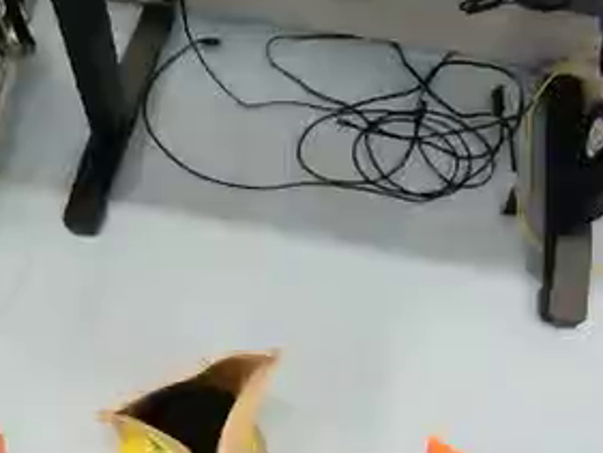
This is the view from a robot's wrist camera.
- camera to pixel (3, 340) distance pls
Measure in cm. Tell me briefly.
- About 79.5 centimeters from the camera.
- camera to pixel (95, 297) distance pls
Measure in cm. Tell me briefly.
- About 86.5 centimeters from the camera.
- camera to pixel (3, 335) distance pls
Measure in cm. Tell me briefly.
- About 79.9 centimeters from the camera.
